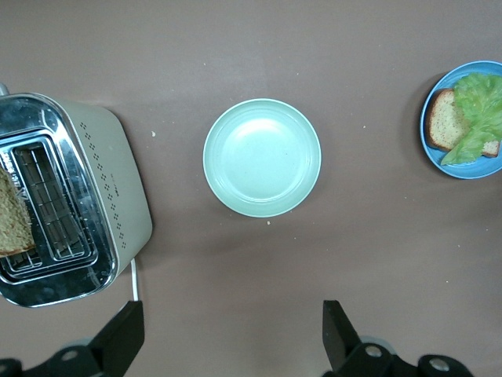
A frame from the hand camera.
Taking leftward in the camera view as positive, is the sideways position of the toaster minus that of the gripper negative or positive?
Positive.

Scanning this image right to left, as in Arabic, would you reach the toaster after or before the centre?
After.

